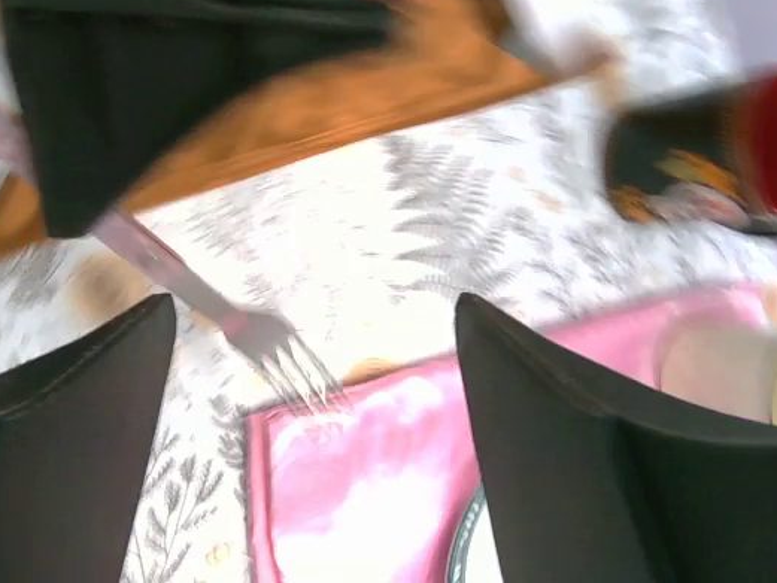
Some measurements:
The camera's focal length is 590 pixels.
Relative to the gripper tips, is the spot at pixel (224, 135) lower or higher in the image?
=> Higher.
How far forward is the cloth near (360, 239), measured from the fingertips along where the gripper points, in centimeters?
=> 15.4 cm.
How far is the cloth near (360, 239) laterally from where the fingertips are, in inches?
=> Right 1.0 in.
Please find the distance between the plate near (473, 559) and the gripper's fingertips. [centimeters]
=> 32.8 cm.
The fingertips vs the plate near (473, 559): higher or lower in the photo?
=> Higher.
